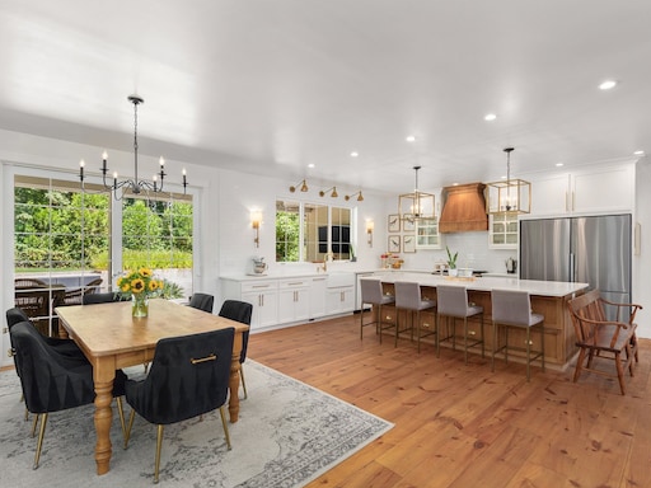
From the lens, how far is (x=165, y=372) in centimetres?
204

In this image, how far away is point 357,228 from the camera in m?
8.11

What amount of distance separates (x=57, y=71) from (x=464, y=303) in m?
4.24

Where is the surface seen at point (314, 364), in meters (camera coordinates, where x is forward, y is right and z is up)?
(4.15, -0.12, -1.38)

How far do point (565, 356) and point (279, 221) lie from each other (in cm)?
472

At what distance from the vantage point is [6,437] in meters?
2.50

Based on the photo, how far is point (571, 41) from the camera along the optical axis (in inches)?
88.2

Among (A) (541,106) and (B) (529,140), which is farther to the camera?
(B) (529,140)

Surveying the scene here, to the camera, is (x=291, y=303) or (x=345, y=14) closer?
(x=345, y=14)

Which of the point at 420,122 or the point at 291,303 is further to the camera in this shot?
the point at 291,303

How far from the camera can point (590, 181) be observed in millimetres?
5442

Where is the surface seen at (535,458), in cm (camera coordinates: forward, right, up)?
(229, 134, -136)

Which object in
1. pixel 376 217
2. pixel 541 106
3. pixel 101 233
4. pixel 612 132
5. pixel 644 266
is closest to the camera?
pixel 541 106

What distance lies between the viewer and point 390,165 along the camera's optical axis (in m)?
5.53

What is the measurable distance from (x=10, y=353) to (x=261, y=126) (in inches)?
147

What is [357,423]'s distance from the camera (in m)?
2.72

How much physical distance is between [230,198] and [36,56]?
3519 mm

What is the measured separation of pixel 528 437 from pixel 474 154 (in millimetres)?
3456

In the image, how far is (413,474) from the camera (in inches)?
84.1

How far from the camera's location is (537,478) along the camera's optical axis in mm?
2095

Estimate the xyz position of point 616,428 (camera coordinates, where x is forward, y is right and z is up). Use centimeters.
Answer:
(265, 213, -136)

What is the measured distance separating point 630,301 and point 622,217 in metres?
1.16

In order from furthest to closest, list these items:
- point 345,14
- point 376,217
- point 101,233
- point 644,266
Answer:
1. point 376,217
2. point 644,266
3. point 101,233
4. point 345,14
